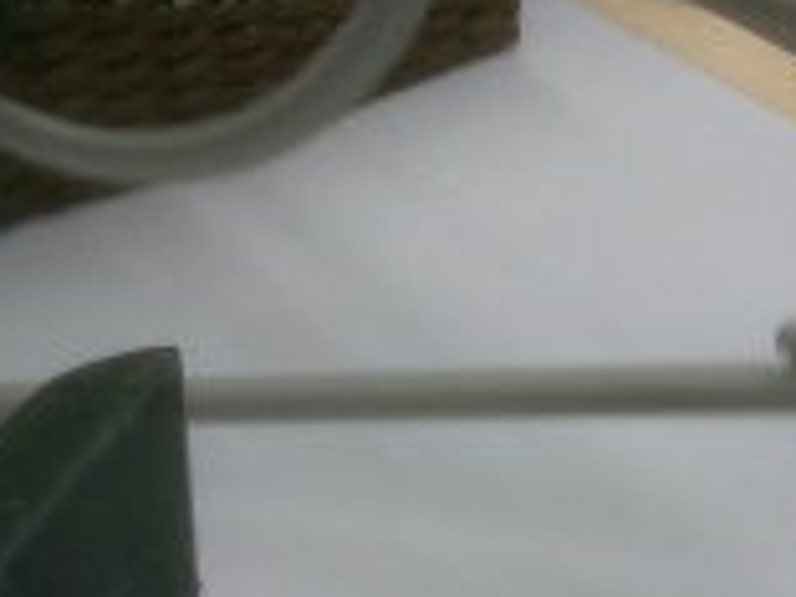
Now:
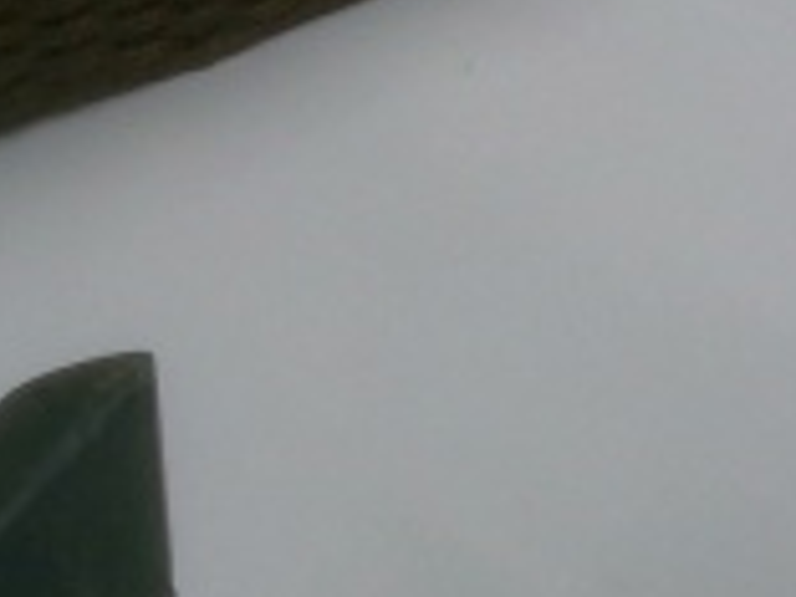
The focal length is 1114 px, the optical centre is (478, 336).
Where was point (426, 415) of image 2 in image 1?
[378, 567]
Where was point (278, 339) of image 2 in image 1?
[243, 475]
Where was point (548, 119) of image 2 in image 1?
[520, 254]
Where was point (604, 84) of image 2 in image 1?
[577, 219]
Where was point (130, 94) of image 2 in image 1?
[119, 196]
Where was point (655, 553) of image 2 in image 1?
out of view
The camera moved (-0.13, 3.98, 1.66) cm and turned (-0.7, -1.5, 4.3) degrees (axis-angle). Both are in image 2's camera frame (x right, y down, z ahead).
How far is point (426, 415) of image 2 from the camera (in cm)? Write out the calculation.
Match in image 1: (378, 567)
Lens distortion: small
Corrected for the turn = (378, 567) rotated by (0.7, 1.5, -4.3) degrees = (425, 558)
Parallax in y = 558 - 415 = 143 px
Pixels from centre = 558 - 336 = 222 px
Depth = (focal length * move down - pixels from centre * move ahead) / parallax = (1114 * 3.98 - 222 * 1.66) / 143 = (4433.72 - 368.52) / 143 = 4065.2 / 143 = 28.4 cm
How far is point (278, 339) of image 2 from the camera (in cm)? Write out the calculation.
Match in image 1: (243, 475)
Lens distortion: small
Corrected for the turn = (243, 475) rotated by (0.7, 1.5, -4.3) degrees = (284, 477)
Parallax in y = 477 - 339 = 138 px
Pixels from centre = 477 - 336 = 141 px
Depth = (focal length * move down - pixels from centre * move ahead) / parallax = (1114 * 3.98 - 141 * 1.66) / 138 = (4433.72 - 234.06) / 138 = 4199.66 / 138 = 30.4 cm
